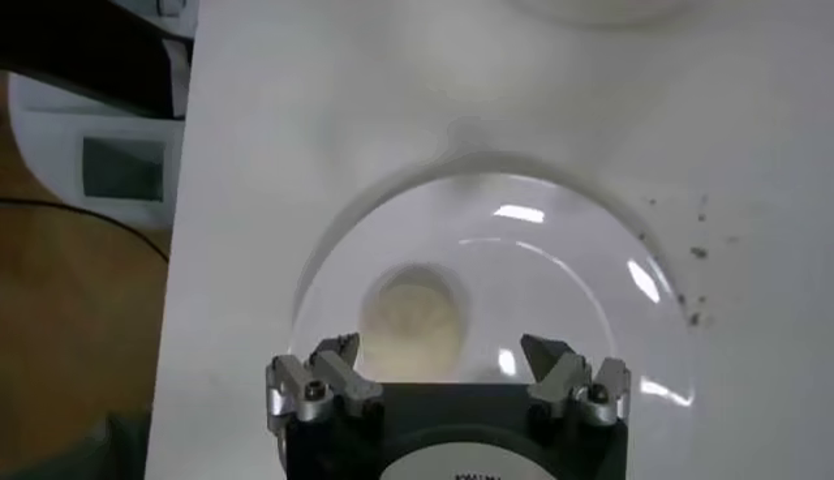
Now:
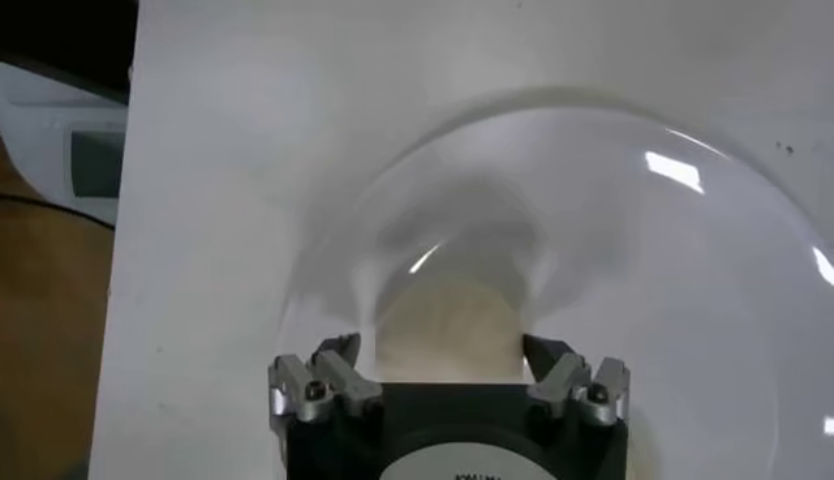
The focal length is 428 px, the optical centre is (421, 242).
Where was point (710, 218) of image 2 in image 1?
[594, 250]
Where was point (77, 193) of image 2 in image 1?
[87, 193]
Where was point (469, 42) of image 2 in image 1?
[432, 117]
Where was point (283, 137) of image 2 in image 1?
[295, 183]
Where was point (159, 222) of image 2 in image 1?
[203, 243]
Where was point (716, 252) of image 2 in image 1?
[597, 274]
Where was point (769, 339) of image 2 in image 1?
[631, 334]
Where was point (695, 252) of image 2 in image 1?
[583, 273]
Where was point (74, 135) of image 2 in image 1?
[86, 140]
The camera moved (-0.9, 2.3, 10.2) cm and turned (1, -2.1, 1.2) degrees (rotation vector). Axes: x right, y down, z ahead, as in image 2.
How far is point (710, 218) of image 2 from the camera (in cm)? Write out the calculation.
Same point in image 1: (594, 250)
Lens distortion: small
Corrected for the turn = (594, 250) rotated by (-1, 2.1, -1.2) degrees = (613, 254)
Disparity in x = 613 - 710 = -97 px
Pixels from centre = 613 - 421 = 192 px
Depth = (focal length × move right - pixels from centre × move ahead) / disparity = (428 × (-0.9) - 192 × 10.2) / (-97) = (-385.2 - 1958.4) / (-97) = -2343.6 / (-97) = 24.2 cm
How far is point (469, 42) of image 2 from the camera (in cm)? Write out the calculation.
Same point in image 1: (432, 117)
Lens distortion: small
Corrected for the turn = (432, 117) rotated by (-1, 2.1, -1.2) degrees = (445, 125)
Disparity in y = 125 - 42 = 83 px
Pixels from centre = 125 - 242 = -117 px
Depth = (focal length × move down - pixels from centre × move ahead) / disparity = (428 × 2.3 - (-117) × 10.2) / 83 = (984.4 - (-1193.4)) / 83 = 2177.8 / 83 = 26.2 cm
